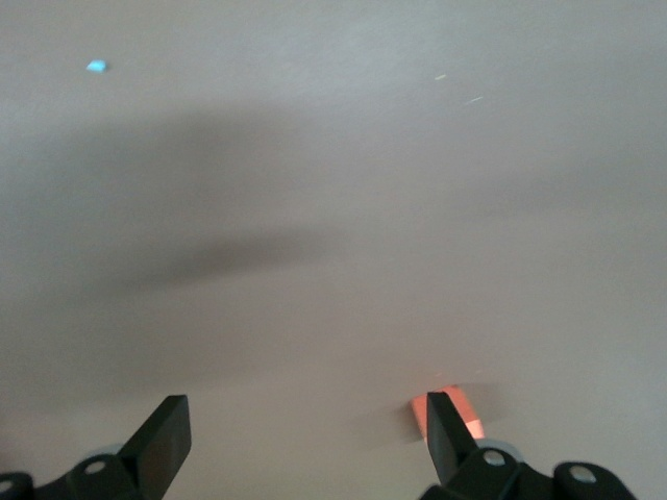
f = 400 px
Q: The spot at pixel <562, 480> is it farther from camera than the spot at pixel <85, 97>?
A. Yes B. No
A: B. No
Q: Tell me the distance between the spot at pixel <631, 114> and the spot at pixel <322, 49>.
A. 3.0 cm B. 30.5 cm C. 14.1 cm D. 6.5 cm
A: B. 30.5 cm
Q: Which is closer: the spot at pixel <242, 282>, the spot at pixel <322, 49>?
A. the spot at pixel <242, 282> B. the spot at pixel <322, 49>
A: B. the spot at pixel <322, 49>
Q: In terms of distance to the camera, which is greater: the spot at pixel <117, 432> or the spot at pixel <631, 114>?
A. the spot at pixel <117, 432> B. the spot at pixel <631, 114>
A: A. the spot at pixel <117, 432>
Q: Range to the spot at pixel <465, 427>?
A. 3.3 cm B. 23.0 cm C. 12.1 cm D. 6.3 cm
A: C. 12.1 cm
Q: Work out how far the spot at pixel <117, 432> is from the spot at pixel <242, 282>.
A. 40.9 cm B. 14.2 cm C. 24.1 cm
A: C. 24.1 cm
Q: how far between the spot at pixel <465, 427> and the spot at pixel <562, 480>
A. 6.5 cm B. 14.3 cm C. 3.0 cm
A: C. 3.0 cm
